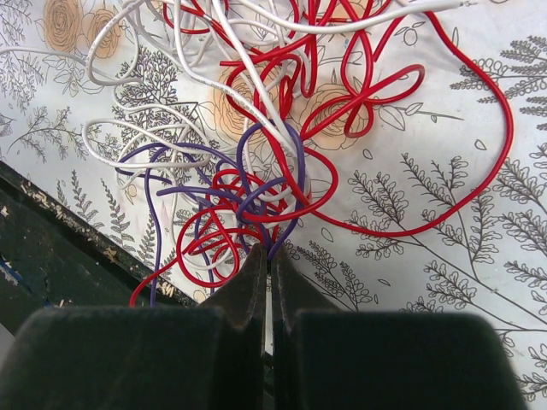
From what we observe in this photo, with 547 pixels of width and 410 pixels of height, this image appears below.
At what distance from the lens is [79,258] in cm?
23.8

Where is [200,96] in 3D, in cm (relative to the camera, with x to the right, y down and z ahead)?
(-3.6, -5.5, 16.3)

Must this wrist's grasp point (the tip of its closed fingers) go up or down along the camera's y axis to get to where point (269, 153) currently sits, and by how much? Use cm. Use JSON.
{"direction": "up", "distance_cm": 4.4}

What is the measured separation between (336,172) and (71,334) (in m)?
0.11

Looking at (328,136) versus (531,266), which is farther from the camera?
(328,136)

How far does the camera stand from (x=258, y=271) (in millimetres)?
108

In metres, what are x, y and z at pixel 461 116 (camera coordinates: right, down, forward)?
(0.064, -0.031, 0.113)

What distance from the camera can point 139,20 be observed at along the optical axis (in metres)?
0.17

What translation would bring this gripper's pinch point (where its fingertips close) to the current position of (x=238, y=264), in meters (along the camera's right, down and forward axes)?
(-0.015, 0.006, 0.005)

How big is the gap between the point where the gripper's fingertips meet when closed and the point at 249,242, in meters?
0.01

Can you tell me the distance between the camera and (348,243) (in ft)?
0.45

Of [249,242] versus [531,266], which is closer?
[531,266]

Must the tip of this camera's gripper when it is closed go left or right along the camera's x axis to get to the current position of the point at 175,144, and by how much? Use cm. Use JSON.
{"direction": "left", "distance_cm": 4.7}

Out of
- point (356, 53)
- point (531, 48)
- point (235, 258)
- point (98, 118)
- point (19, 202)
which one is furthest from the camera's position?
point (19, 202)

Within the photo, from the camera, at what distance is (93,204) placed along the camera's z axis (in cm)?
21.3

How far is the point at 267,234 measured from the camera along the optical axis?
13.7 cm

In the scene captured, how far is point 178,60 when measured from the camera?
16.8 centimetres

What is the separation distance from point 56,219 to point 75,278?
5.1cm

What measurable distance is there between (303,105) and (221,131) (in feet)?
0.14

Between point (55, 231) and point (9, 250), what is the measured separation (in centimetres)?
6.9

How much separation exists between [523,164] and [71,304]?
0.28 m

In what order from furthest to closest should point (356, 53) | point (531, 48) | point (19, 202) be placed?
1. point (19, 202)
2. point (356, 53)
3. point (531, 48)

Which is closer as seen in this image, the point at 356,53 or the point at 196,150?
the point at 356,53

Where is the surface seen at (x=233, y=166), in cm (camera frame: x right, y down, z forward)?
(-1.8, -1.9, 15.0)

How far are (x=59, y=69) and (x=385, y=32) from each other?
0.659 ft

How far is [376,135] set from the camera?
0.417ft

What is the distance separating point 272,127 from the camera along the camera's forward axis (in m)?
0.11
